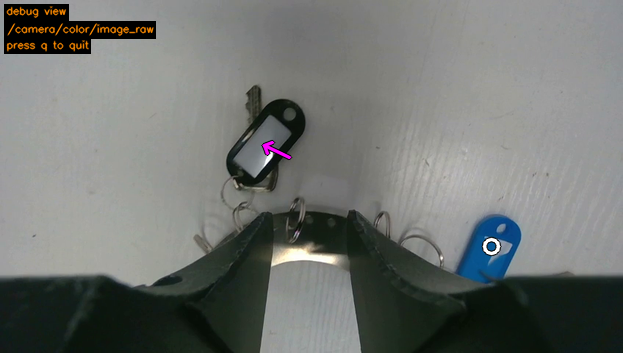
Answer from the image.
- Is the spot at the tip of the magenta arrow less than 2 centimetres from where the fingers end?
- No.
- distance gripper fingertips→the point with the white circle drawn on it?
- 9 centimetres.
